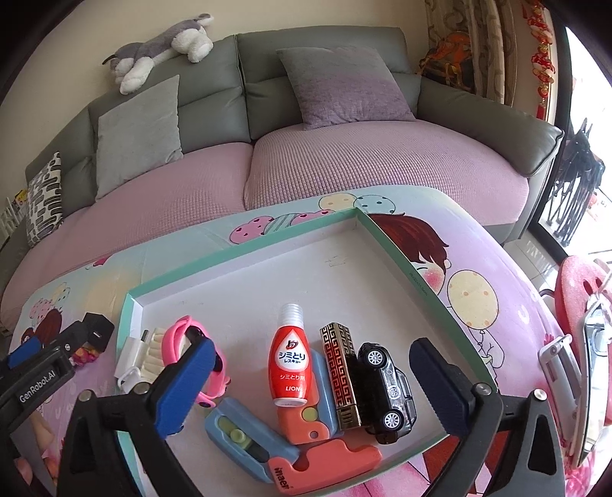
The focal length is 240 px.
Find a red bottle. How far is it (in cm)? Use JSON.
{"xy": [290, 363], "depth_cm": 13.5}
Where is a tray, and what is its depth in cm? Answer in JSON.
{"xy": [334, 264], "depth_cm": 24.0}
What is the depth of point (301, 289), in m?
0.225
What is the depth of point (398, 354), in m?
0.170
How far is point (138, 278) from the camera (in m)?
0.270
